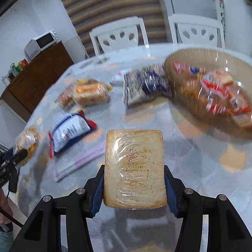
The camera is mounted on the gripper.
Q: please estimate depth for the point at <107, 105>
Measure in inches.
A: The point at <107, 105> is at a depth of 10.6 in.
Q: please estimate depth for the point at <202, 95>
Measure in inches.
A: The point at <202, 95> is at a depth of 5.5 in.
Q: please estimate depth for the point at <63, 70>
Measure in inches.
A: The point at <63, 70> is at a depth of 56.6 in.
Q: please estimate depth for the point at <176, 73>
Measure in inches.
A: The point at <176, 73> is at a depth of 6.6 in.
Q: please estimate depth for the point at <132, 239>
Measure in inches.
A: The point at <132, 239> is at a depth of 4.1 in.
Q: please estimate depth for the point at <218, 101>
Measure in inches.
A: The point at <218, 101> is at a depth of 5.0 in.
